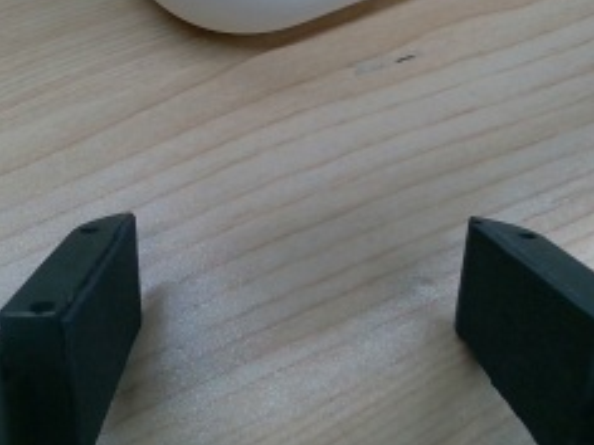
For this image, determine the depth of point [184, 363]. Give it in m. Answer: ~0.102 m
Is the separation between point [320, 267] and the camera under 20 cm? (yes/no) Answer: Yes
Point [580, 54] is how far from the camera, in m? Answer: ~0.152 m
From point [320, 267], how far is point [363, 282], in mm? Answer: ~9 mm
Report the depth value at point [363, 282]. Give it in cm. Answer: ~11.4 cm
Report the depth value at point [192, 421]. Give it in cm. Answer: ~9.7 cm
